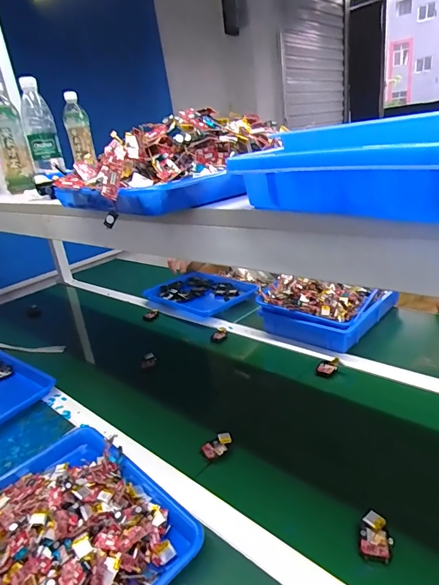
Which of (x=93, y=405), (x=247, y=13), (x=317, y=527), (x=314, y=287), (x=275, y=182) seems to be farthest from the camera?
(x=247, y=13)

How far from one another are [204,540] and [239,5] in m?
2.810

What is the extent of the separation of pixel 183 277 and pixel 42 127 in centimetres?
65.7

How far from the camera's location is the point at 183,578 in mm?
437

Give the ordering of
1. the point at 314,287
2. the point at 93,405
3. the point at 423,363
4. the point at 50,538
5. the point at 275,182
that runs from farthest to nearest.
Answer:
the point at 93,405, the point at 314,287, the point at 423,363, the point at 50,538, the point at 275,182

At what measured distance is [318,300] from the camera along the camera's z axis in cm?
87.4

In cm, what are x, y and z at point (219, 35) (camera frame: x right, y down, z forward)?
(-0.2, -160.4, 236.8)

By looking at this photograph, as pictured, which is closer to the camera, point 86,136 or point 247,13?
point 86,136

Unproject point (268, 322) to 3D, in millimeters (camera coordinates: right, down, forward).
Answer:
(121, 74, 942)

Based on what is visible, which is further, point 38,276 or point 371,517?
point 38,276

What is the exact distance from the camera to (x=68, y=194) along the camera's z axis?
1.324ft

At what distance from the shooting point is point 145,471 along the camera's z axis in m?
0.593

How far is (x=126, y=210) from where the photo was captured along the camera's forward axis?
1.125 feet

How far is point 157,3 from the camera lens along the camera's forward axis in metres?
2.010

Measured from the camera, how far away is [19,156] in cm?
75.7

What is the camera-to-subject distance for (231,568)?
0.442 metres

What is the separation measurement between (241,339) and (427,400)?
0.651 meters

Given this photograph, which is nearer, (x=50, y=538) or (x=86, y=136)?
(x=50, y=538)

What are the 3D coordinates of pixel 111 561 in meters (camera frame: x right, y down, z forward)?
(-0.125, 0.309, 0.437)

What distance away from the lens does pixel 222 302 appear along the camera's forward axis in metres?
1.113

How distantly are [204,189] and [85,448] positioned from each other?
525 mm

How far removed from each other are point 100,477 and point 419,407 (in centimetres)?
55.0

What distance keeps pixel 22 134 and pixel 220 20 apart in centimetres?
209.8
